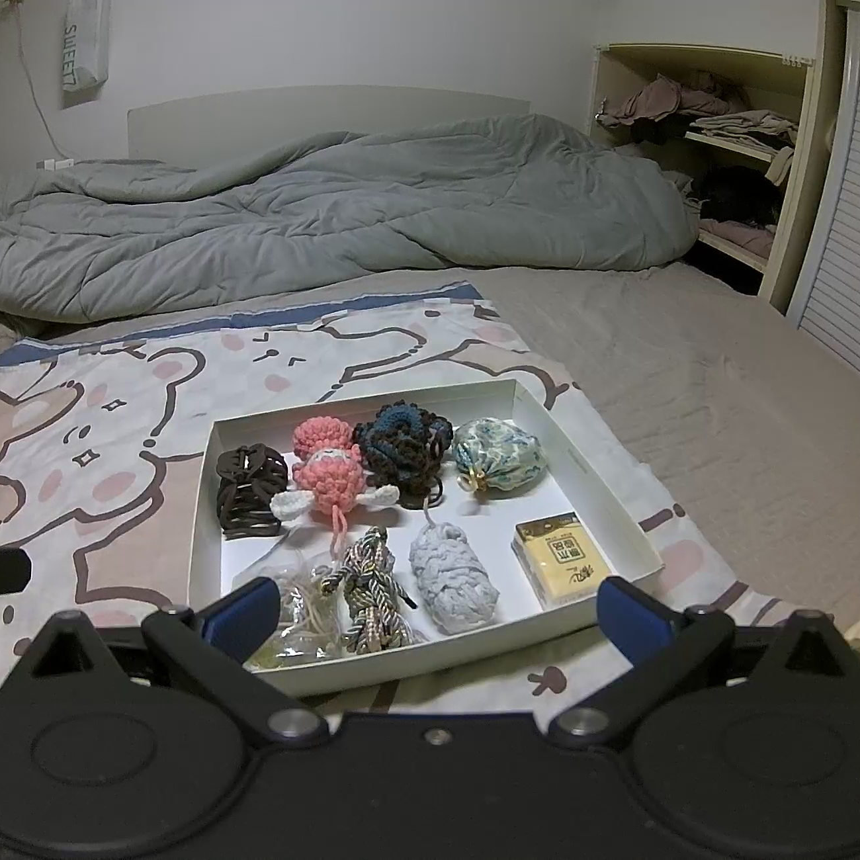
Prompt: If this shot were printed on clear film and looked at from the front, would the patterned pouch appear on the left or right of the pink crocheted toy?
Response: right

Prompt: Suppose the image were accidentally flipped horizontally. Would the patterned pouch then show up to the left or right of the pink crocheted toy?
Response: left

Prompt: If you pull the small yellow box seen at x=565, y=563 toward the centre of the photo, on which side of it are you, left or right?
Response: left

